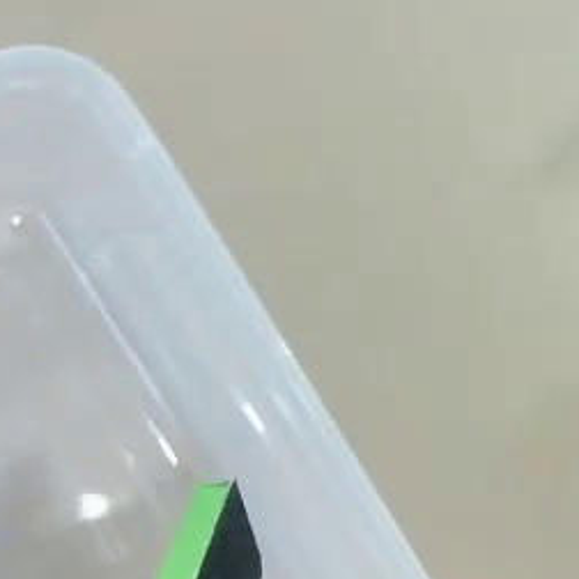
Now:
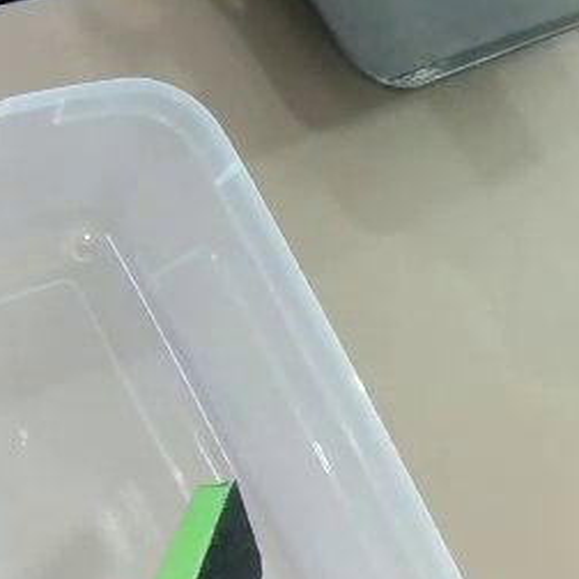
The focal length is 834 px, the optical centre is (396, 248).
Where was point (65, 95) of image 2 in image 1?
out of view
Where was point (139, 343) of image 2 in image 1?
[88, 333]
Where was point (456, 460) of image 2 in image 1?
[479, 426]
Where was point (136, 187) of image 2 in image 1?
[61, 158]
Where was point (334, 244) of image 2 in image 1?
[324, 184]
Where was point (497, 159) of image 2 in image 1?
[528, 57]
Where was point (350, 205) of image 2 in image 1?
[344, 133]
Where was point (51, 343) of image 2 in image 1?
out of view
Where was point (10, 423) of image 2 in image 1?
out of view
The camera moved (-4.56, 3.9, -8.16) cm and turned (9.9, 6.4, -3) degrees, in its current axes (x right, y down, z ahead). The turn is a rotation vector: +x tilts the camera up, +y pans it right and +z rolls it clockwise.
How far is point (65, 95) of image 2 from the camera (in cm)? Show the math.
Match in image 1: out of view, so can't triangulate
Estimated depth: about 30.8 cm
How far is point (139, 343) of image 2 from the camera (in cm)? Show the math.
Match in image 1: (88, 333)
Lens distortion: too large to triangulate
Estimated depth: about 39.6 cm
